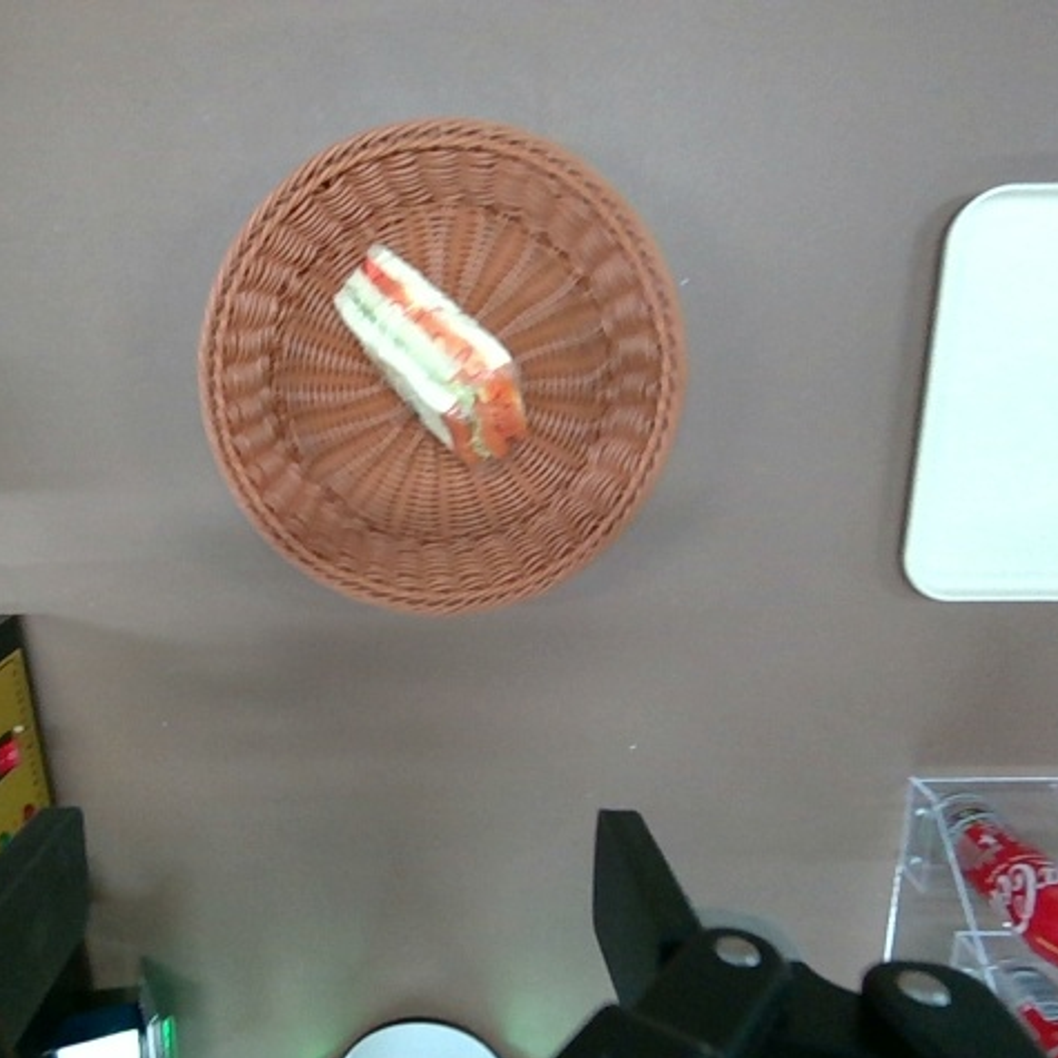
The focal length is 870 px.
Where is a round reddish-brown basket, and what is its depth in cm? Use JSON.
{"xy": [275, 477], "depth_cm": 56.4}
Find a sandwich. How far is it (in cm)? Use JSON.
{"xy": [428, 353], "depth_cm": 46.3}
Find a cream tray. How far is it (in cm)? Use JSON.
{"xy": [1032, 404], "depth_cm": 55.8}
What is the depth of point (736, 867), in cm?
65.3
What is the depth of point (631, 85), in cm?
52.7
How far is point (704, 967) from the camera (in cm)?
10.1
